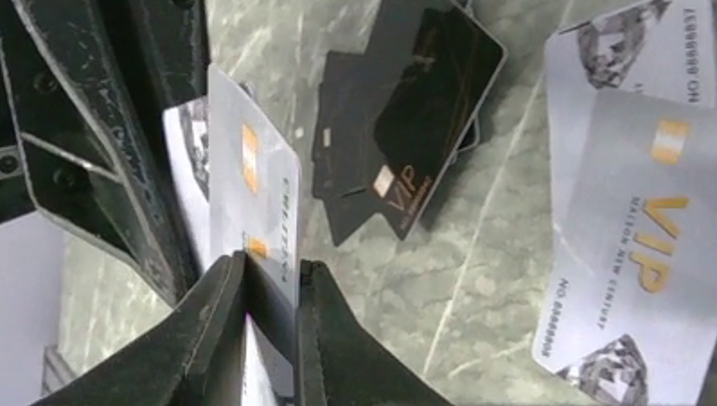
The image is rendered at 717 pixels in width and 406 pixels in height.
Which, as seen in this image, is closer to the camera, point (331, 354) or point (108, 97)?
point (331, 354)

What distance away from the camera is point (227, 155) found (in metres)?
0.154

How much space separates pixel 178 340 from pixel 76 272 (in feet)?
2.419

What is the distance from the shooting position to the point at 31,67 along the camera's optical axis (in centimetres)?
20.8

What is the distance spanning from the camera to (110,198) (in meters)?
0.202

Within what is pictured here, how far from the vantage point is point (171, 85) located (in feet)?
0.635

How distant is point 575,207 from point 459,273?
67 mm

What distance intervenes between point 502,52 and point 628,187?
0.068 meters

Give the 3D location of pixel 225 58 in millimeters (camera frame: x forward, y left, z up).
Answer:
(476, 83, 90)

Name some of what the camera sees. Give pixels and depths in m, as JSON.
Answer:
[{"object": "silver card", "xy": [261, 198], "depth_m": 0.136}]

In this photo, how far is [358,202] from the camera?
344mm

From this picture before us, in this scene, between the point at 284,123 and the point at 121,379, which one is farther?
the point at 284,123

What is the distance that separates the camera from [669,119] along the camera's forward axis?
0.682 ft

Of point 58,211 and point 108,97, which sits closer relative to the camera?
point 108,97

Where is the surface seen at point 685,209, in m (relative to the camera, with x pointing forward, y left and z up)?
(0.203, -0.082, -0.001)

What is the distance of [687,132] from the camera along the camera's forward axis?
0.668ft

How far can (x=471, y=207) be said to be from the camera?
11.20 inches

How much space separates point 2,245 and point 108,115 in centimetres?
72.6
